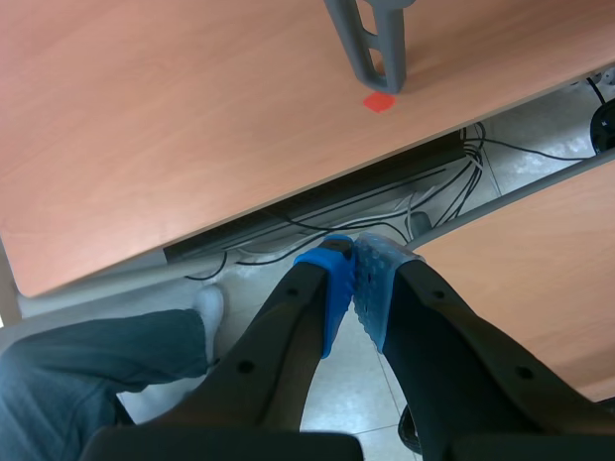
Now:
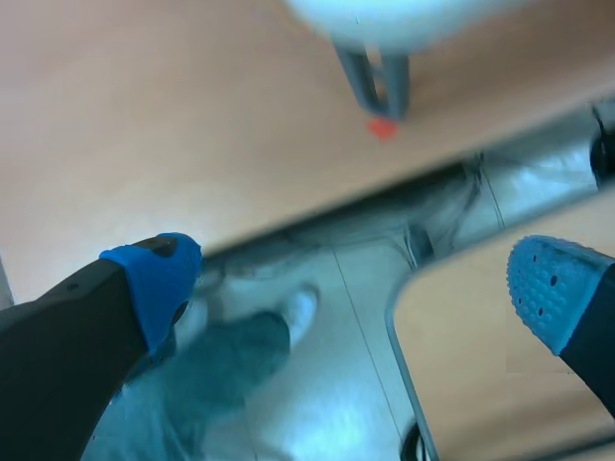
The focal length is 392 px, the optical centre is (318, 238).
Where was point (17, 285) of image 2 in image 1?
[16, 267]
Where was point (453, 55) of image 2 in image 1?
[452, 26]
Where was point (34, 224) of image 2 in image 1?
[31, 207]
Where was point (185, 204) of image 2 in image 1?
[182, 184]
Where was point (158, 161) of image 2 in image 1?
[154, 140]
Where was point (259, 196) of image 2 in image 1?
[256, 175]
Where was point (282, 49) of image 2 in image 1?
[277, 23]
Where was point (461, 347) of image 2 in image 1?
hidden
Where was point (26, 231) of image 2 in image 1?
[24, 214]
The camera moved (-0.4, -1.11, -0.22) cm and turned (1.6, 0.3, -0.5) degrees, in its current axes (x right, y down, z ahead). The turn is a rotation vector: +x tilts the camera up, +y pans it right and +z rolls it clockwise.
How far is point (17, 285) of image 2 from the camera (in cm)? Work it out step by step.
Match in image 1: (16, 267)
Lens distortion: small
Without the rotation = (16, 267) rotated by (-1.6, -0.3, 0.5) degrees = (12, 276)
Shift in y = 276 - 285 = -9 px, too small to triangulate
Depth ≈ 46.2 cm
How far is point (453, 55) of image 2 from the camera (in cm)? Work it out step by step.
Match in image 1: (452, 26)
Lens distortion: small
Without the rotation = (452, 26) rotated by (-1.6, -0.3, 0.5) degrees = (450, 41)
Shift in y = 41 - 55 = -14 px
Pixels from centre = 41 - 238 = -197 px
Depth = (focal length * move down - pixels from centre * move ahead) / shift = (392 * (-1.11) - (-197) * (-0.22)) / (-14) = (-435.12 - 43.34) / (-14) = -478.46 / (-14) = 34.2 cm
